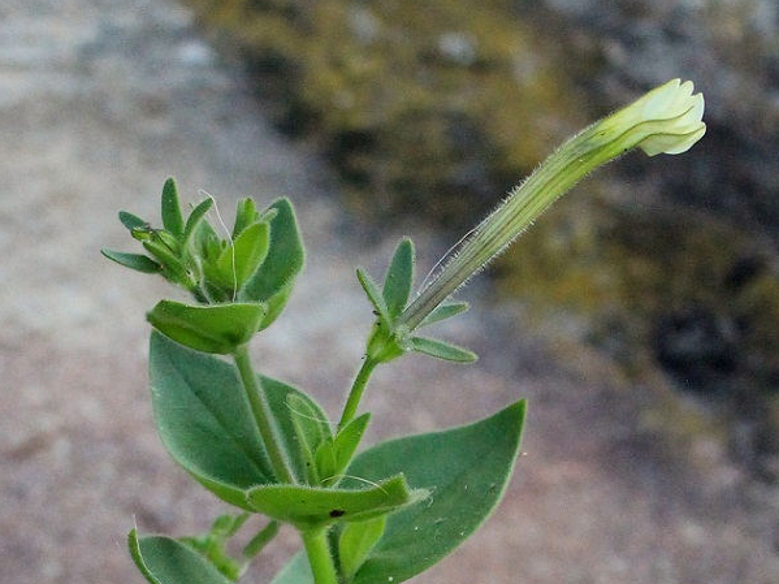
I need the length of the pale green flower tube at pixel (561, 174). -> Approximately 2.0 inches.
